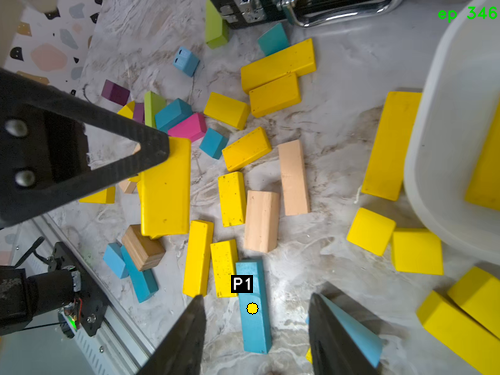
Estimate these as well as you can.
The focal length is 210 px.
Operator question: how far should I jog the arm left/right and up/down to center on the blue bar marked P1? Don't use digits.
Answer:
left by one centimetre, down by thirteen centimetres
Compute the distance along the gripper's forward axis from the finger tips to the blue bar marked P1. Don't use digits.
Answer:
nine centimetres
